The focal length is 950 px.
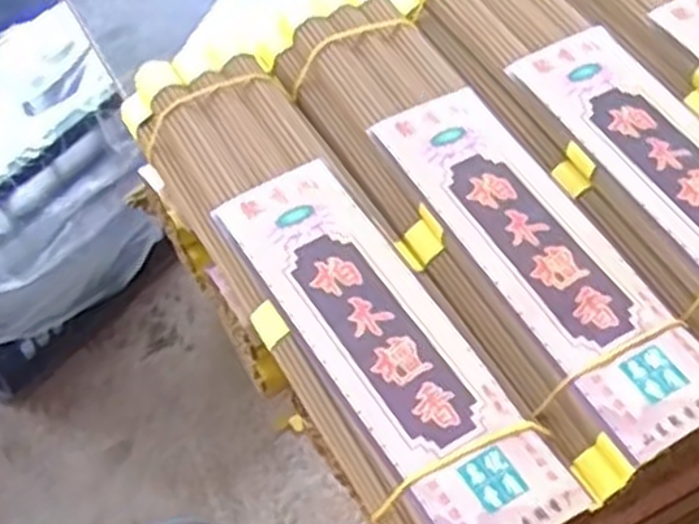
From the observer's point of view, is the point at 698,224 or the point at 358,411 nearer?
the point at 358,411

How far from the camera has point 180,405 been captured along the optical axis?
1000 millimetres

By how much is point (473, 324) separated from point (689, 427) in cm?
10.4

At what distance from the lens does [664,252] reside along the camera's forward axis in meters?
0.439

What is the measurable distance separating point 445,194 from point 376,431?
4.94 inches

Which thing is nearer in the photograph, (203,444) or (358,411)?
(358,411)

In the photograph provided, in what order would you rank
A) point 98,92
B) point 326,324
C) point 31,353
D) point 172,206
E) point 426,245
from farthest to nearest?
point 31,353 > point 98,92 > point 172,206 > point 426,245 > point 326,324

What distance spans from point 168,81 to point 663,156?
254mm

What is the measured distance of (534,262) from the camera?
0.424 meters

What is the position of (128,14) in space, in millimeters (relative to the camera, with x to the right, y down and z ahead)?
(-163, -182, 716)

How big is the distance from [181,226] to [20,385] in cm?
61.4

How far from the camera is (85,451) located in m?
0.995

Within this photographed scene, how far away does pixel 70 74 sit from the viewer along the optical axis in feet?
3.183

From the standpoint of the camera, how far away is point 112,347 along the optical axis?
1076mm

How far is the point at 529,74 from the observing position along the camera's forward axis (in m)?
0.499

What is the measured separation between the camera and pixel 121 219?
3.084ft

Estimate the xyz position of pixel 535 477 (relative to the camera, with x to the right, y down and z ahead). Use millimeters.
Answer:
(72, 84, 364)

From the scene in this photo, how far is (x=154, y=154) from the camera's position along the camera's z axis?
19.81 inches

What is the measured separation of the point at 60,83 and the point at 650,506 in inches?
29.73

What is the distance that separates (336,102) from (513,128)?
99 mm

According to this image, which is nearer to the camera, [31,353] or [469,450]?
[469,450]

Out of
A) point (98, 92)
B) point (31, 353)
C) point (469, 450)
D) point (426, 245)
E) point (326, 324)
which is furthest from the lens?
point (31, 353)

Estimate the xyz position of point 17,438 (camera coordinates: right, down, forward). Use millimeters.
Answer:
(-354, 189, 1006)
